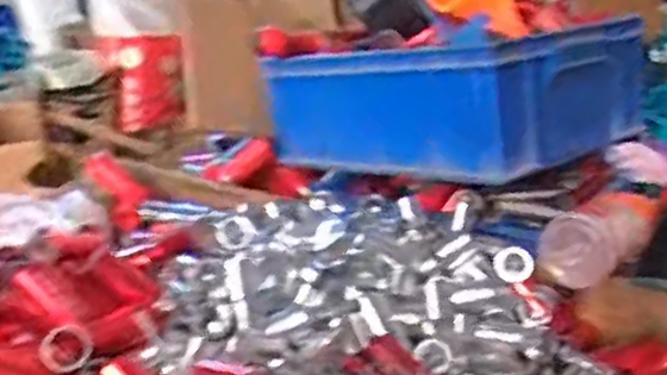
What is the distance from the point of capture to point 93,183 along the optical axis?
48.26 inches

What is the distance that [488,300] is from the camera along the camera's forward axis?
0.754 m

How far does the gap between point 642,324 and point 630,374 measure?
61mm

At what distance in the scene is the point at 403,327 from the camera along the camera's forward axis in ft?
2.384

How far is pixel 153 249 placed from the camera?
31.10 inches

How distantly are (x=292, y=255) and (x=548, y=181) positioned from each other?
356 millimetres

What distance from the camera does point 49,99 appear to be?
2518 millimetres

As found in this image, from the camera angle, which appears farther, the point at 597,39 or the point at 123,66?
the point at 123,66

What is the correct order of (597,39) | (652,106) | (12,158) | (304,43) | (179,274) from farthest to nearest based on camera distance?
(12,158) > (652,106) > (304,43) > (597,39) > (179,274)

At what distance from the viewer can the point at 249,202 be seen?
1093 mm

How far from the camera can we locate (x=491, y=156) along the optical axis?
0.911 metres

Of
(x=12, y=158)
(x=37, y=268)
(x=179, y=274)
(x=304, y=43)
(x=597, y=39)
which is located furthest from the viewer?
(x=12, y=158)

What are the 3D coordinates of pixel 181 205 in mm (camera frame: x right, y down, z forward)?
(-210, 25, 1167)

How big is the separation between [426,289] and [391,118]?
29.2 cm

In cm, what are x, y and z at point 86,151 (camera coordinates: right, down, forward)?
(-75.7, -11.0, 259.9)

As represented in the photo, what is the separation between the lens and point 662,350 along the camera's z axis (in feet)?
2.400

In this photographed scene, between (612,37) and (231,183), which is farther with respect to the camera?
(231,183)

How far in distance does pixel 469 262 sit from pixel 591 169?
269 millimetres

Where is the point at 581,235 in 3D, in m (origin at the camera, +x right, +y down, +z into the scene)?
(0.228, 0.044, 0.756)

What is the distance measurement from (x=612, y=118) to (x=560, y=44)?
0.177 metres

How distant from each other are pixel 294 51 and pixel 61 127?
1.687 metres

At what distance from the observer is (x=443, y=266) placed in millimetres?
803
